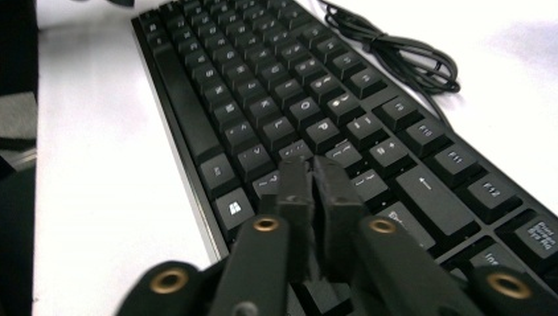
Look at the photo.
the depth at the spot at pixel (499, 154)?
15.1 cm
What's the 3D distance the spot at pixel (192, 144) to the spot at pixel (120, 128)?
7.5 cm
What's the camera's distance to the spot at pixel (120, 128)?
20.1 cm
